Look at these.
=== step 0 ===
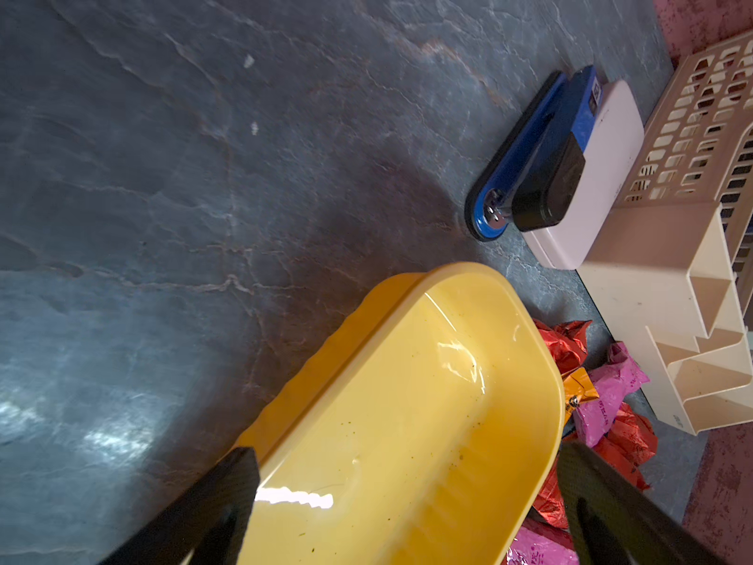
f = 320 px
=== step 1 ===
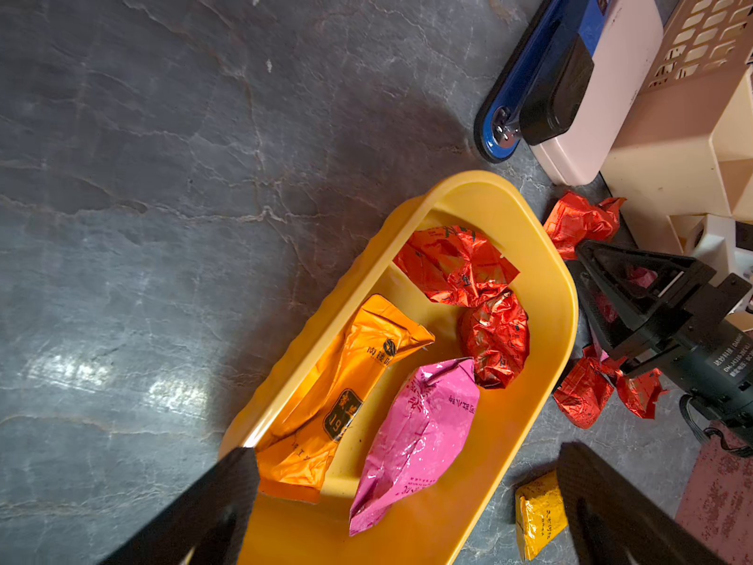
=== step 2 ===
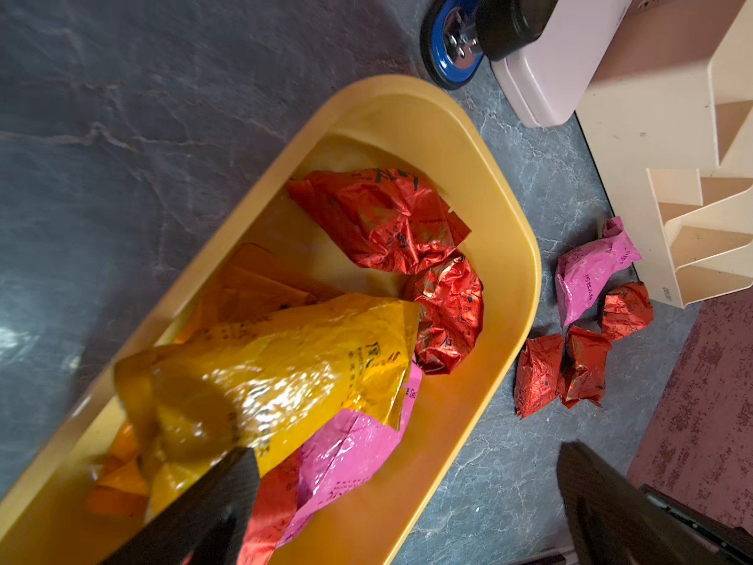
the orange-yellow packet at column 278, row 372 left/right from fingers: Left 4 cm.
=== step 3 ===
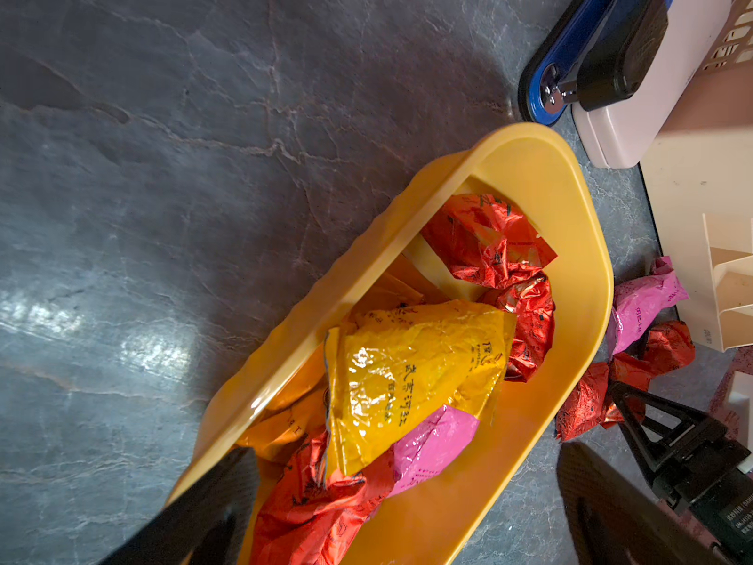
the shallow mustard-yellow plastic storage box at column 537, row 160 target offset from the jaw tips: Right 7 cm / up 7 cm / forward 11 cm.
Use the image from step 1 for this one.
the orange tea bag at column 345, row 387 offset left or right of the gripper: Left 4 cm.
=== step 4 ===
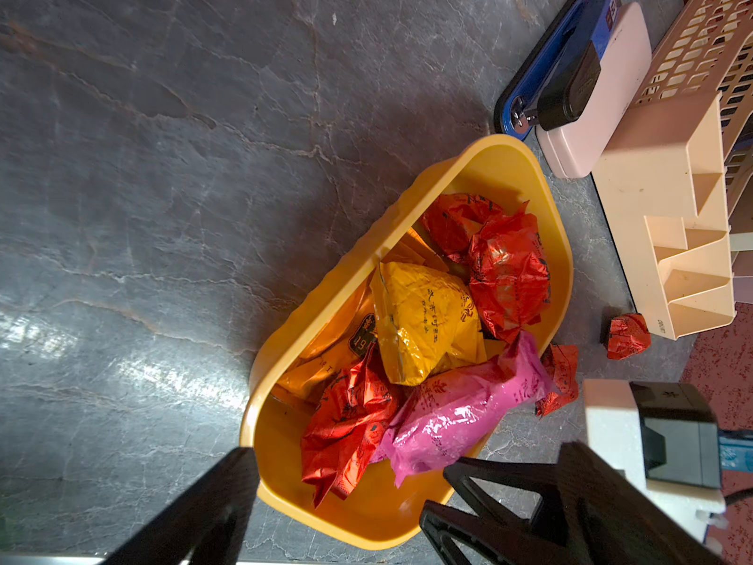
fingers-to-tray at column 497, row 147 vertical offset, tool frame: Up 7 cm.
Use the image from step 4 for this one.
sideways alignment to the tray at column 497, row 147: Right 6 cm.
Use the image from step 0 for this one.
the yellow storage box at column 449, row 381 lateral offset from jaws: Right 3 cm.
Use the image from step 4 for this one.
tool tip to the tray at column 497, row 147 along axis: 15 cm.
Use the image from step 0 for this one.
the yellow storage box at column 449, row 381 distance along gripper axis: 12 cm.
